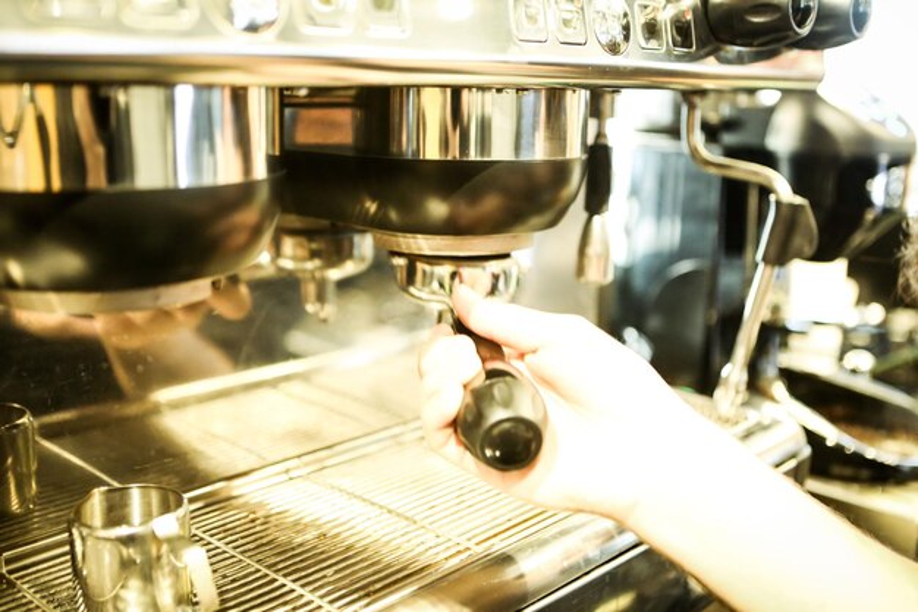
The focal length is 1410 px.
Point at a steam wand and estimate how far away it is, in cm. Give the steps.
Position in the image: (770, 251)
Endpoints: (697, 93), (738, 407)
Span in pixels = sqrt((738 - 697)^2 + (407 - 93)^2) = 317 px
Physical span: about 21.0 cm
Depth = focal length * physical span / span in pixels = 1410 * 21.0 / 317 = 93.4 cm
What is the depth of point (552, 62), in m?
0.712
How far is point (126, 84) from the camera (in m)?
0.615
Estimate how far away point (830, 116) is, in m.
1.142
